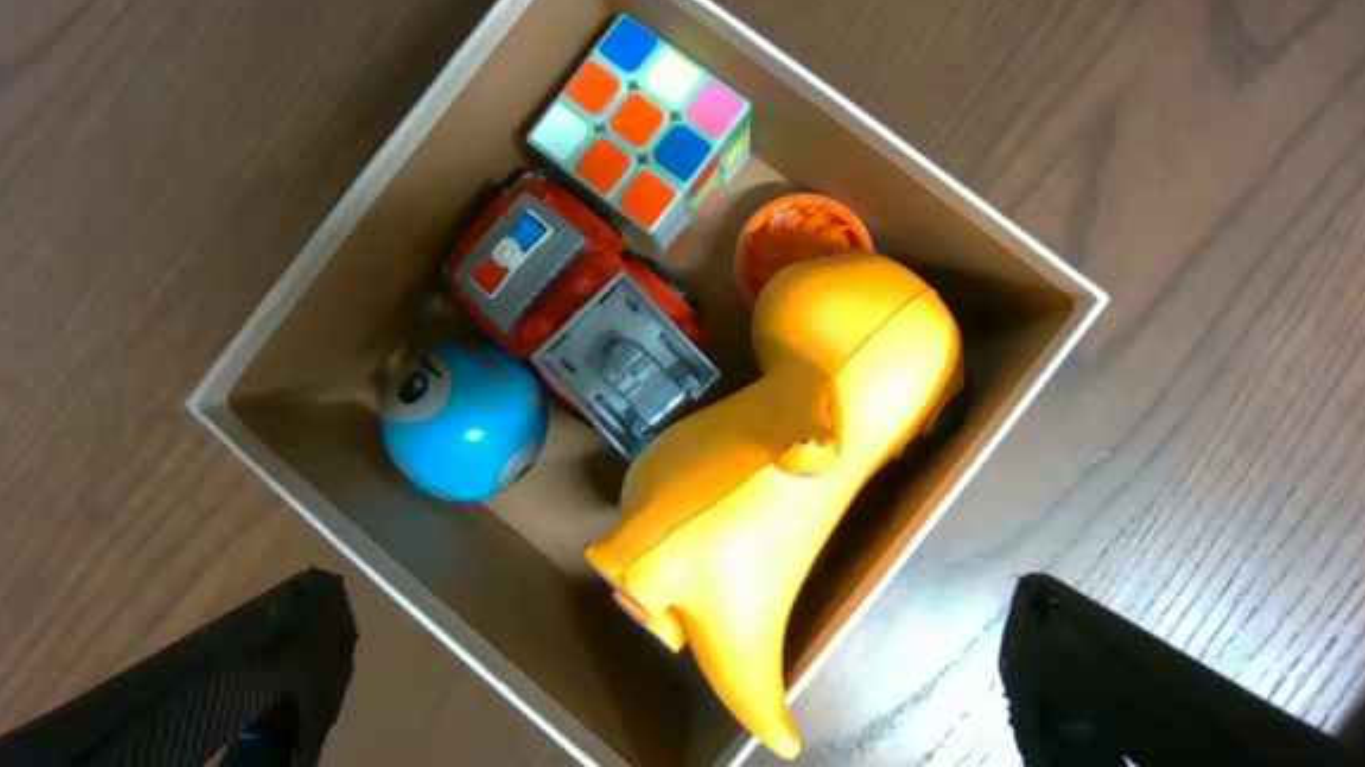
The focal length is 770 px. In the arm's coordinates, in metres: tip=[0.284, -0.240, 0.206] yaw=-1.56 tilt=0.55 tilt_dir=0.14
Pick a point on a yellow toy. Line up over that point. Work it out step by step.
Yellow toy: at (746, 478)
Spot straight below the gripper: (697, 505)
Offset right in the image ≈ 0.013 m
Offset up in the image ≈ 0.007 m
Image right, in the arm's axes = (cos(yaw), sin(yaw)) = (cos(-1.56), sin(-1.56)) = (0.011, -1.000)
Image up, in the arm's axes = (-sin(yaw), cos(yaw)) = (1.000, 0.011)
Move = offset right × image right + offset up × image up = 0.013 × (0.011, -1.000) + 0.007 × (1.000, 0.011) = (0.007, -0.013) m
Target = tip + move = (0.284, -0.240) + (0.007, -0.013) = (0.291, -0.253) m
Distance to move = √(0.007² + (-0.013)²) = 0.015 m
Lined up already (within 0.02 m)? 0.015 < 0.02, so yes
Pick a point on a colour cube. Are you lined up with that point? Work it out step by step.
Colour cube: at (642, 129)
Spot straight below the gripper: (697, 505)
Offset right in the image ≈ -0.021 m
Offset up in the image ≈ 0.118 m
Image right, in the arm's axes = (cos(yaw), sin(yaw)) = (cos(-1.56), sin(-1.56)) = (0.011, -1.000)
Image up, in the arm's axes = (-sin(yaw), cos(yaw)) = (1.000, 0.011)
Move = offset right × image right + offset up × image up = -0.021 × (0.011, -1.000) + 0.118 × (1.000, 0.011) = (0.118, 0.022) m
Target = tip + move = (0.284, -0.240) + (0.118, 0.022) = (0.402, -0.218) m
Distance to move = √(0.118² + 0.022²) = 0.120 m
Lined up (within 0.02 m)? 0.120 ≥ 0.02, so no
